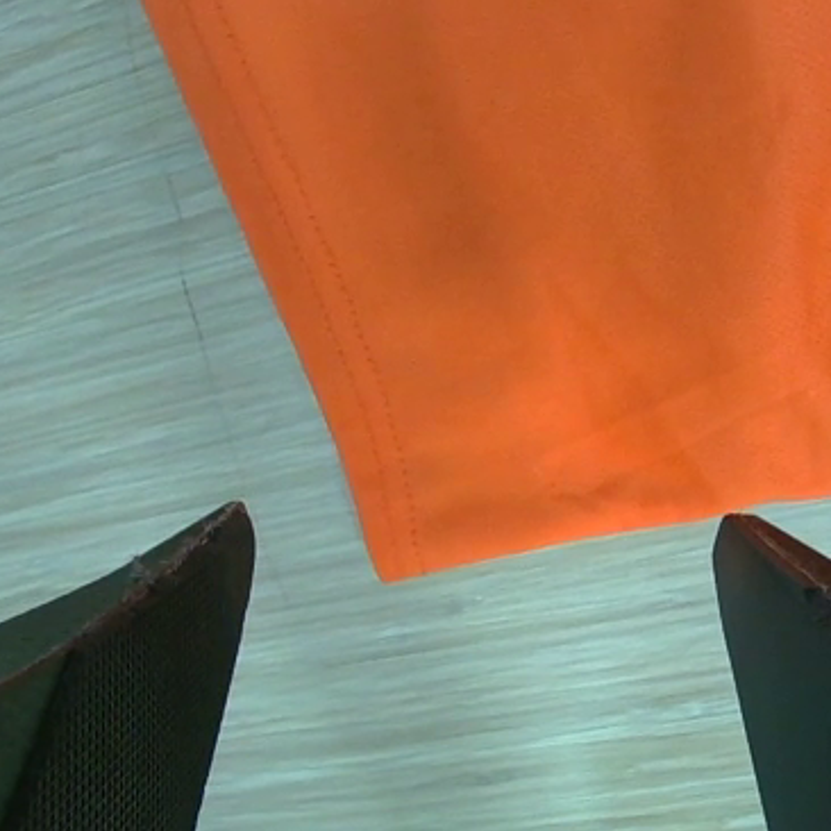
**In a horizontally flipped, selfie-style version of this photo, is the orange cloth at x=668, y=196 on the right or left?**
left

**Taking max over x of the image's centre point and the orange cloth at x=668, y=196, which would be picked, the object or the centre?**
the object

